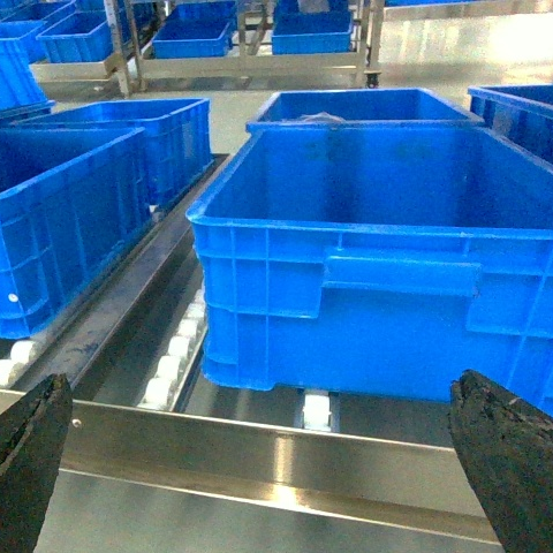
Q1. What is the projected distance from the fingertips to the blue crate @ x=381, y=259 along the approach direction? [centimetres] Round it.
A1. 21

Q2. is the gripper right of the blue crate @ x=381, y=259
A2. no

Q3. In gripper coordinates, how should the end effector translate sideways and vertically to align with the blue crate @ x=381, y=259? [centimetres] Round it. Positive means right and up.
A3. [11, -7]

